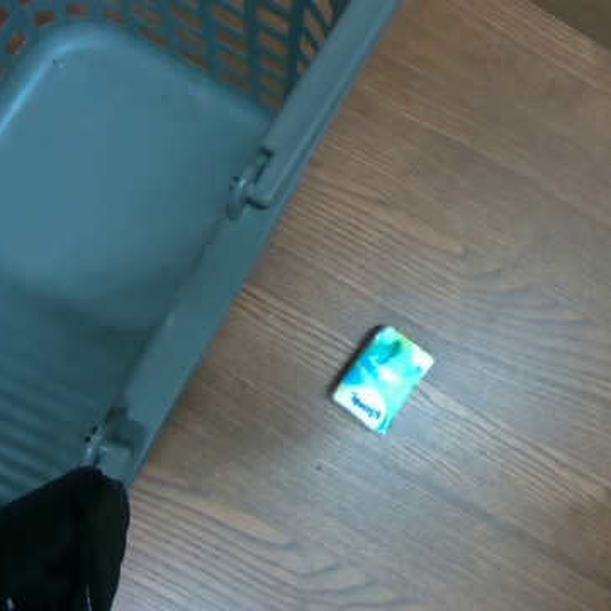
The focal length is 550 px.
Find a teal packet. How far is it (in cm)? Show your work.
Location: (372, 391)
Opposite edges: (355, 417), (408, 339)
Apparent span = √((408 - 355)² + (417 - 339)²) = 94 px
Physical span ≈ 7.4 cm
Depth = focal length × physical span / apparent span = 550 × 7.4 / 94 = 43.3 cm
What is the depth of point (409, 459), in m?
0.461
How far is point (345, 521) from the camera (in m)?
0.447
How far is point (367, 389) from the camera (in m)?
0.432
